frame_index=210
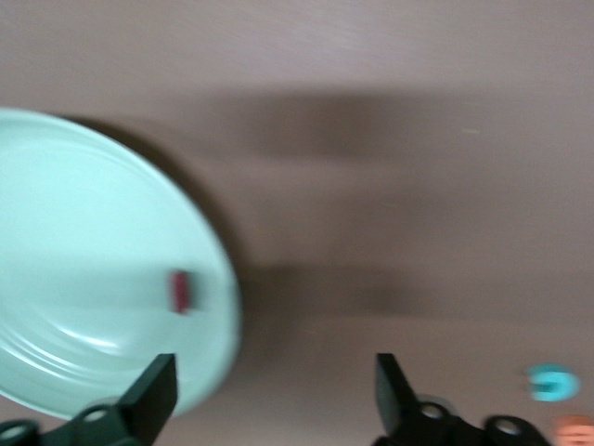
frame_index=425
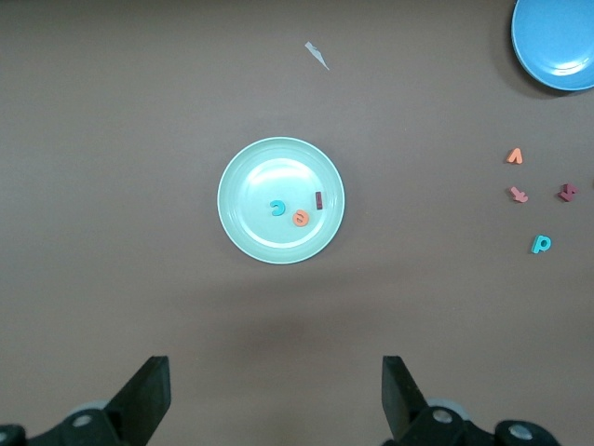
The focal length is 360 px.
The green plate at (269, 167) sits 574 millimeters from the camera.
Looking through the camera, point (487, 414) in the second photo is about 613 millimeters away.
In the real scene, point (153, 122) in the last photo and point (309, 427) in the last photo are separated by 568 millimeters, point to point.
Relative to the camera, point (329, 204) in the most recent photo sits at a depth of 576 millimeters.
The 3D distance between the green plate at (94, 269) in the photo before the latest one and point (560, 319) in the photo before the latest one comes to 276 millimeters.
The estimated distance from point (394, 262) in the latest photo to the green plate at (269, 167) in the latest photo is 255 millimeters.
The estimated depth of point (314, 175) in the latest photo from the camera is 576 millimeters.
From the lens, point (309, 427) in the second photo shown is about 609 millimeters away.
